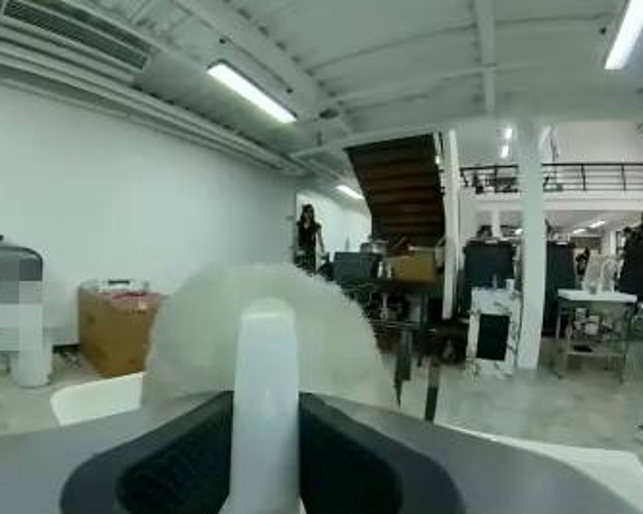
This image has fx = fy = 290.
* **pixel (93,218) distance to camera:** 2.397 m
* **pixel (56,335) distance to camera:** 2.058 m
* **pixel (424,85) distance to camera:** 2.906 m
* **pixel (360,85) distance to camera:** 2.965 m
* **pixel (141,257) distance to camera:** 2.885 m
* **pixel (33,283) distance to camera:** 1.733 m
